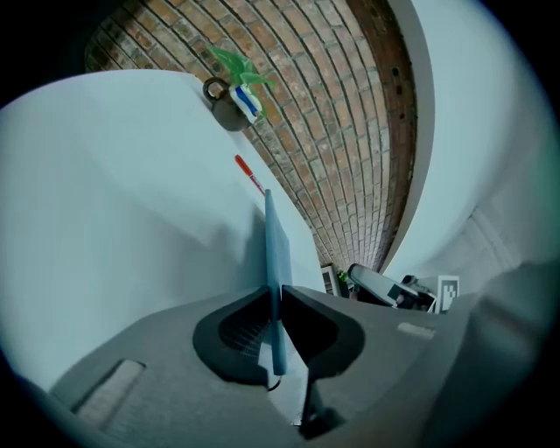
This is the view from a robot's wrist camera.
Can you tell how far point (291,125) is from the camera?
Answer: Point (291,125) sits about 421 millimetres away.
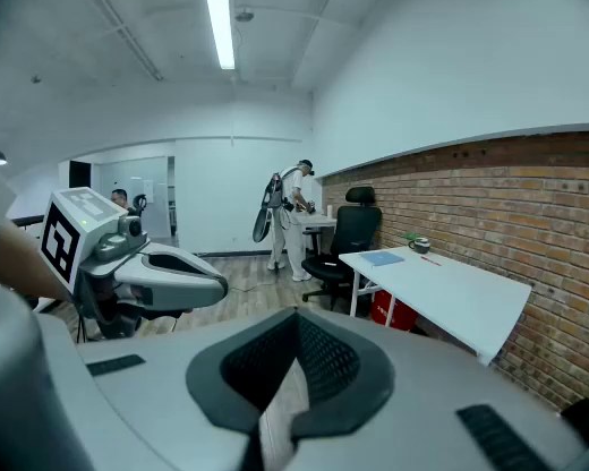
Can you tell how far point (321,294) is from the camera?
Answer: Point (321,294) sits about 1734 millimetres away.
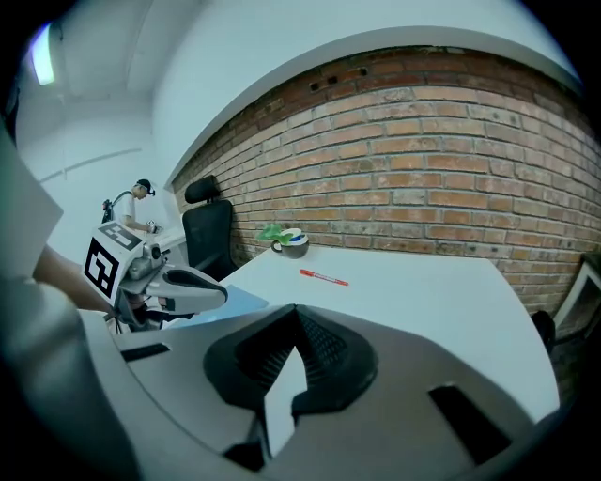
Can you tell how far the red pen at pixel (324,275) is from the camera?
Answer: The red pen at pixel (324,275) sits about 370 millimetres away.
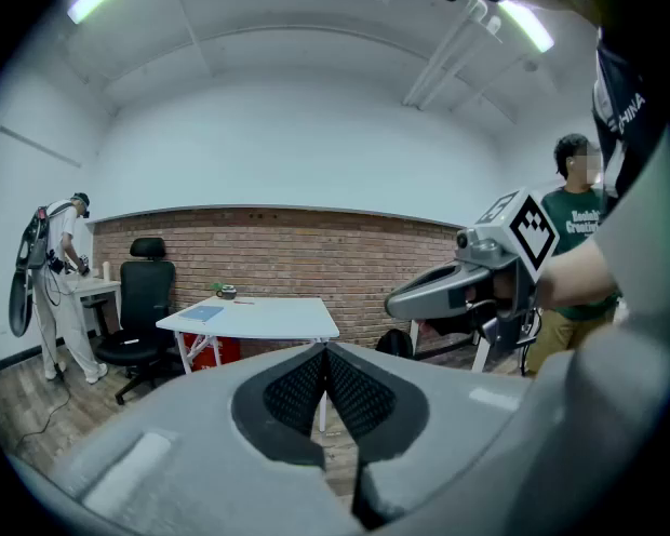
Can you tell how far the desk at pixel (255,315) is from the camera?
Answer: The desk at pixel (255,315) sits about 761 millimetres away.
